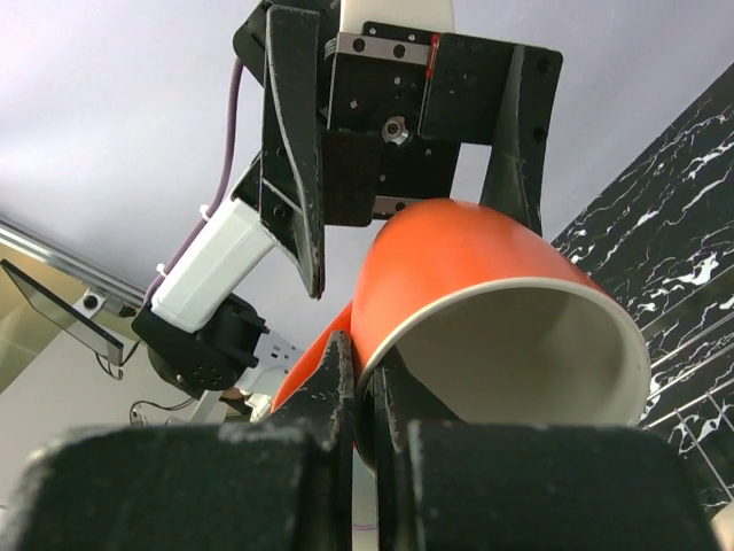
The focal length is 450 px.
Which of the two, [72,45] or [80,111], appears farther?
[80,111]

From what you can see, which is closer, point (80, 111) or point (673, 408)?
point (673, 408)

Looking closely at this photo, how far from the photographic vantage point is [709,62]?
2.047ft

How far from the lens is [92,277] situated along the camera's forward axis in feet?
2.625

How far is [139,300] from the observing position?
32.62 inches

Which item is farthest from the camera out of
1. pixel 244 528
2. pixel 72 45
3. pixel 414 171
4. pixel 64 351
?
pixel 64 351

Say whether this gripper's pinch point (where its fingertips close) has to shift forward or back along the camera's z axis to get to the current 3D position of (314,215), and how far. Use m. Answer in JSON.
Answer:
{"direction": "forward", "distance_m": 0.028}

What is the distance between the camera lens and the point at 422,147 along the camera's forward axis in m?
0.244

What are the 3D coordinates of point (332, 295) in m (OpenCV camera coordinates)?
(-0.075, 0.029, 0.860)

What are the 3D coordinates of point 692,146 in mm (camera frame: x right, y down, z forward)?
(415, -173, 574)

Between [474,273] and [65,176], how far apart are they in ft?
2.725

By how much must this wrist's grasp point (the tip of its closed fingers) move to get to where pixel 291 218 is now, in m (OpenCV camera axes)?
(-0.038, -0.050, 0.078)

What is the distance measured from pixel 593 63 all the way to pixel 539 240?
2.141ft

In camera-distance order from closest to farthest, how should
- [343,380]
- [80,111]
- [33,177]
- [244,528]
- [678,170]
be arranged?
[244,528]
[343,380]
[678,170]
[80,111]
[33,177]

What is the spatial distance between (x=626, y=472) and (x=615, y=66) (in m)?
0.769

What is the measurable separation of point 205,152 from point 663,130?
26.95 inches

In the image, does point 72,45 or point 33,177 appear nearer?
point 72,45

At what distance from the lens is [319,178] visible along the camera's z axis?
18.4 cm

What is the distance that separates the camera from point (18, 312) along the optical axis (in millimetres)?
2169

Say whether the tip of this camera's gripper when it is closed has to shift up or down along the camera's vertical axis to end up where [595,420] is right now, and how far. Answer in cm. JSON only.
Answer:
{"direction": "down", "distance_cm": 2.4}

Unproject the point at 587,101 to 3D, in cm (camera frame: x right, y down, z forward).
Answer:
(32.5, -26.9, 67.0)

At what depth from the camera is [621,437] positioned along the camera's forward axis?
0.034 meters

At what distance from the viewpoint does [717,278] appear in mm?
457

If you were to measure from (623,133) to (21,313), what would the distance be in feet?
8.544

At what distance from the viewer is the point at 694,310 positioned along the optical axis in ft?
1.510

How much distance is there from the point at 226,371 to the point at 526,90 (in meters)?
0.389

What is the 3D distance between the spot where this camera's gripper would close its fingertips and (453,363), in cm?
4.0
